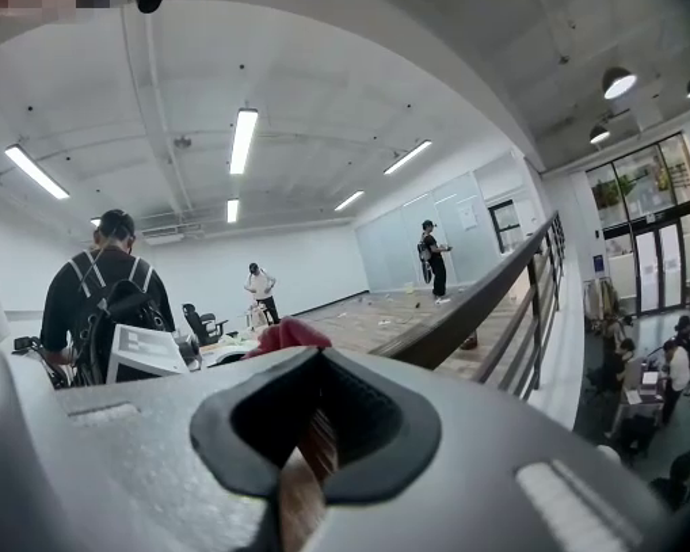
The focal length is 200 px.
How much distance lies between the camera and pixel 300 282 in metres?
5.787

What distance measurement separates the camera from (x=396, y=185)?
5.099 metres

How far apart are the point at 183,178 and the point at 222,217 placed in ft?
5.352

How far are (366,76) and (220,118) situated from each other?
2185 millimetres

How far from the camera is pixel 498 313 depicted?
2504mm

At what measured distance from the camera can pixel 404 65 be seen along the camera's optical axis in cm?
197.3

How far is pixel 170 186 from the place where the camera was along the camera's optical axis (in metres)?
2.774

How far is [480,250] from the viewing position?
3900 millimetres

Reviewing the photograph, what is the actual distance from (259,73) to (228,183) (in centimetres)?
275.9

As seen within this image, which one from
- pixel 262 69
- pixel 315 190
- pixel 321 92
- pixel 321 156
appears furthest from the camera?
pixel 315 190

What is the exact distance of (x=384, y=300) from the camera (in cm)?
531.8

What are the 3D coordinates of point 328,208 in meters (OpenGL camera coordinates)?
(-0.478, 2.073, -6.015)

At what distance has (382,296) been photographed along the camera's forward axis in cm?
583.2

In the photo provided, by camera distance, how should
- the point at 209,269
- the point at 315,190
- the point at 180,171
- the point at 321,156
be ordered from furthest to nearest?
1. the point at 315,190
2. the point at 209,269
3. the point at 321,156
4. the point at 180,171

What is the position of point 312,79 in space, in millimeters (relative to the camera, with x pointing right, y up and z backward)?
(-362, 2539, -1924)

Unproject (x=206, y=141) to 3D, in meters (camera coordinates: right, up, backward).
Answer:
(-2.154, 2.075, -2.355)

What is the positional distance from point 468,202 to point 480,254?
1.093m

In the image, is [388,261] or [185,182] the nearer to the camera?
[185,182]

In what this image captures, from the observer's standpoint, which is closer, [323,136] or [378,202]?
[323,136]

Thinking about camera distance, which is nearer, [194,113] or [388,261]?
[194,113]

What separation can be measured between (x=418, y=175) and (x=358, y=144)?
1703 millimetres

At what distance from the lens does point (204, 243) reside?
4.603m

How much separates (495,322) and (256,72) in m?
4.195
